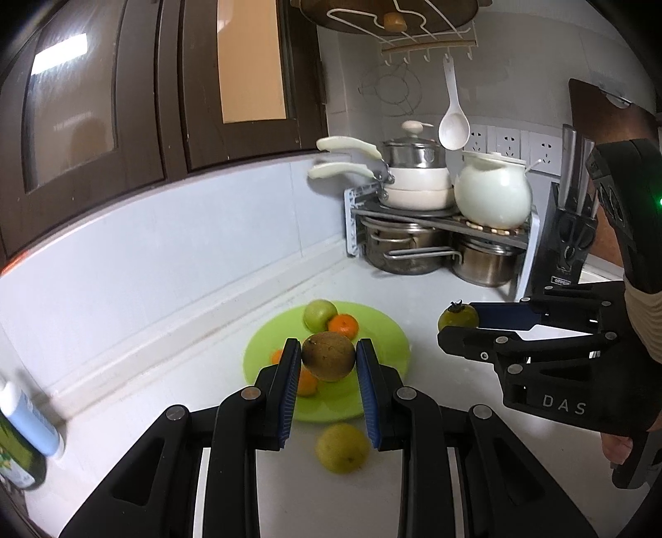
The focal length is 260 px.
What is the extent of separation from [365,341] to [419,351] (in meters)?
0.254

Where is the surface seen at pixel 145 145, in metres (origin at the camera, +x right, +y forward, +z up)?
(-0.301, 0.293, 0.222)

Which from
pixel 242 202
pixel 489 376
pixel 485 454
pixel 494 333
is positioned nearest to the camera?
pixel 485 454

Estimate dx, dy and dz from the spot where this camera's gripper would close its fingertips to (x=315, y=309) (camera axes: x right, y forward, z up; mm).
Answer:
(-19, 238, -7)

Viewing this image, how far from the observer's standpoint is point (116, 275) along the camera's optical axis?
0.893ft

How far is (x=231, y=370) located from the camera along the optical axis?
0.332m

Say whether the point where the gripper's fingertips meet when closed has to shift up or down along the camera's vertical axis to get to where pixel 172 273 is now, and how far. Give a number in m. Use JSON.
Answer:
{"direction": "up", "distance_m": 0.046}

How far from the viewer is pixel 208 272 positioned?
0.390 m

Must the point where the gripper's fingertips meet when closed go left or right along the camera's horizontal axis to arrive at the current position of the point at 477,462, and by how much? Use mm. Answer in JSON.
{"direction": "right", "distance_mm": 41}

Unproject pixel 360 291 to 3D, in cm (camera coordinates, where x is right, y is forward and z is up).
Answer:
(6.2, 48.7, -2.1)

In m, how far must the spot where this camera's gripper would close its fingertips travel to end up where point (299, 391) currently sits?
0.171

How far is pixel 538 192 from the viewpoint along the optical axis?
1.360 feet

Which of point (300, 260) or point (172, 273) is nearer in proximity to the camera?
point (172, 273)

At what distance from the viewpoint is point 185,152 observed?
0.354 meters

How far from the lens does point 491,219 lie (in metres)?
0.363

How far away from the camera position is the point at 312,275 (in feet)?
1.825

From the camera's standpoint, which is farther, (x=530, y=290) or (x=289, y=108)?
(x=289, y=108)

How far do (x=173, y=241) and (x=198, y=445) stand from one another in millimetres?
349

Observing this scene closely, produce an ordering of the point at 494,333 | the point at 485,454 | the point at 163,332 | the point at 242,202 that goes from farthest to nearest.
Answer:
the point at 242,202
the point at 163,332
the point at 494,333
the point at 485,454

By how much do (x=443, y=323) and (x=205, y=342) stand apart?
0.374m

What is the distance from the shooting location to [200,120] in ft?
1.131

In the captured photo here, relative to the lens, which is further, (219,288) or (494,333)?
(219,288)

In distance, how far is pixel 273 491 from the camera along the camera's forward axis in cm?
18.0

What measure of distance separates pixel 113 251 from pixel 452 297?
566 millimetres

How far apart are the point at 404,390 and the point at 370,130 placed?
63.3cm

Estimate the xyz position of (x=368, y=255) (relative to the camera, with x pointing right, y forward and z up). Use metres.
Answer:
(0.092, 0.587, 0.058)

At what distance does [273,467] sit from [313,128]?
2.128 ft
